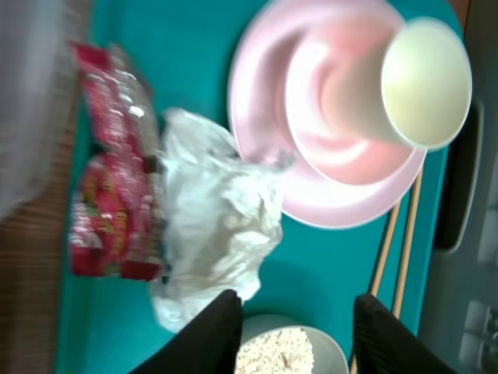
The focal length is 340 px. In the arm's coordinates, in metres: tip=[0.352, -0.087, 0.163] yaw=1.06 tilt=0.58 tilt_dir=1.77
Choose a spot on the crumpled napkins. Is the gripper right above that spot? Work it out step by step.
Crumpled napkins: pixel (220, 224)
Where the gripper would land: (205, 225)
Offset right in the image ≈ 0.008 m
Offset up in the image ≈ 0.000 m
Image right, in the arm's axes = (cos(yaw), sin(yaw)) = (cos(1.06), sin(1.06)) = (0.489, 0.872)
Image up, in the arm's axes = (-sin(yaw), cos(yaw)) = (-0.872, 0.489)
Move = offset right × image right + offset up × image up = 0.008 × (0.489, 0.872) + 0.000 × (-0.872, 0.489) = (0.004, 0.007) m
New position = tip + move = (0.352, -0.087) + (0.004, 0.007) = (0.356, -0.080) m
Distance to move = √(0.004² + 0.007²) = 0.008 m
Lined up (within 0.02 m)? 0.008 < 0.02, so yes
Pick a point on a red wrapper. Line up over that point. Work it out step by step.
Red wrapper: pixel (111, 208)
Where the gripper would land: (205, 225)
Offset right in the image ≈ -0.052 m
Offset up in the image ≈ 0.011 m
Image right, in the arm's axes = (cos(yaw), sin(yaw)) = (cos(1.06), sin(1.06)) = (0.489, 0.872)
Image up, in the arm's axes = (-sin(yaw), cos(yaw)) = (-0.872, 0.489)
Move = offset right × image right + offset up × image up = -0.052 × (0.489, 0.872) + 0.011 × (-0.872, 0.489) = (-0.035, -0.040) m
New position = tip + move = (0.352, -0.087) + (-0.035, -0.040) = (0.317, -0.127) m
Distance to move = √((-0.035)² + (-0.040)²) = 0.053 m
Lined up to begin with (within 0.02 m)? 0.053 ≥ 0.02, so no
